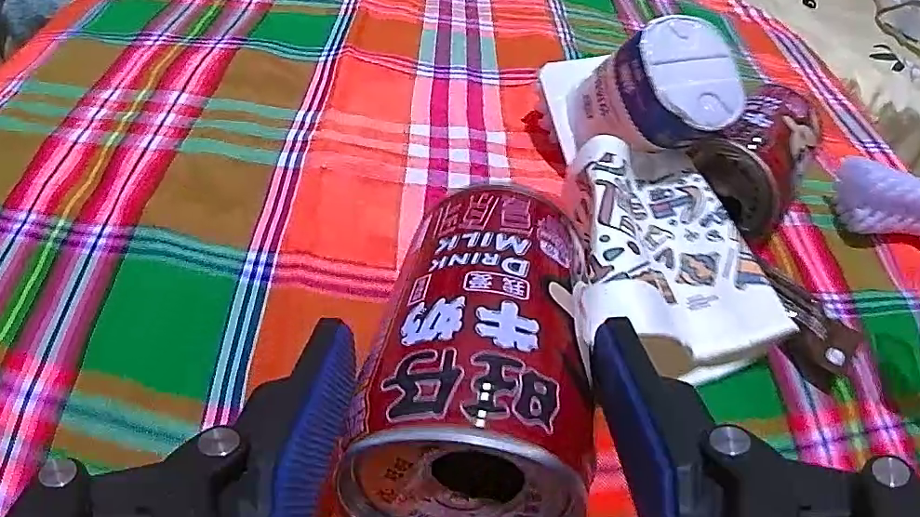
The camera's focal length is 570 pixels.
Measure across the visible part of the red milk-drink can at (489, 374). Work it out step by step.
Real size ≈ 4.4 cm
Endpoints: (370, 350), (591, 396)
Size in the image = √((591 - 370)² + (396 - 350)²) = 226 px
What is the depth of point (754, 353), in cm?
16.7
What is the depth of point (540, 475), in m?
0.09
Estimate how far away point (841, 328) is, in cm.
17.6
